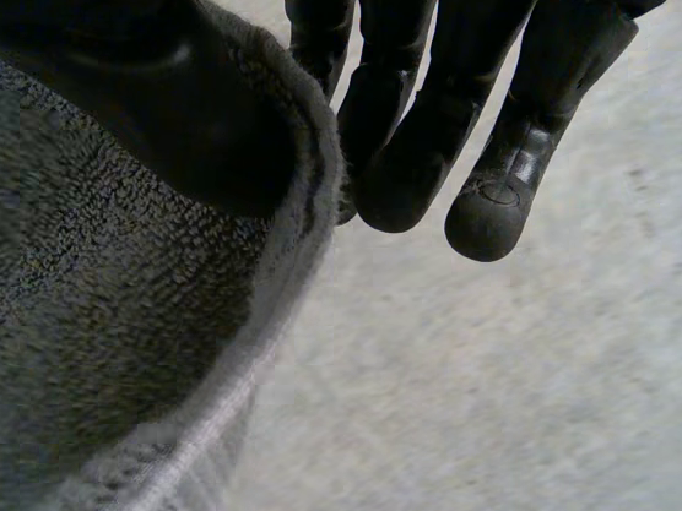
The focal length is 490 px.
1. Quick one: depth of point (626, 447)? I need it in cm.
Maybe 70.1 cm.
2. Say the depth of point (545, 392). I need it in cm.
69.7 cm from the camera.
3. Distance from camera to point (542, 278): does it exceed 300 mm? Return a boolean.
True
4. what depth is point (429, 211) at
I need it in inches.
Maybe 27.1 in.
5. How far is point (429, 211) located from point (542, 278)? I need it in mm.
About 189 mm, straight-line.
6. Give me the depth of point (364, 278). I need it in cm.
Estimated at 68.6 cm.
